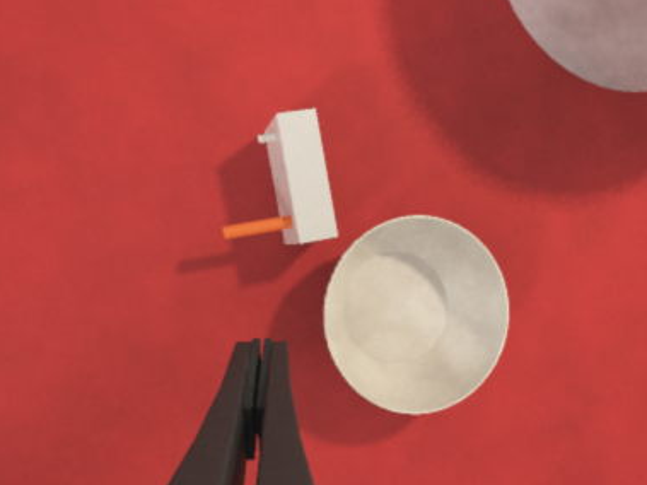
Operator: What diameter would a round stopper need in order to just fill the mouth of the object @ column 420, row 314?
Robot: 11.4cm
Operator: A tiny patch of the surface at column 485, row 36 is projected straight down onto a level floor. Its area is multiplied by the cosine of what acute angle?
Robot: 0°
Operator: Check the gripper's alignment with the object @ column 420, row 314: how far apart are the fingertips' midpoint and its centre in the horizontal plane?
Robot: 11.8cm
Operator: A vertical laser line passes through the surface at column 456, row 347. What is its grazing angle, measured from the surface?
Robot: 37°
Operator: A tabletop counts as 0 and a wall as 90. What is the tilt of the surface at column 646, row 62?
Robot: 88°
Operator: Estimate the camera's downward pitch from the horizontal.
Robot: 75°
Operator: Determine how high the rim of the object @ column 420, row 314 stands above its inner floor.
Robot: 3.7cm
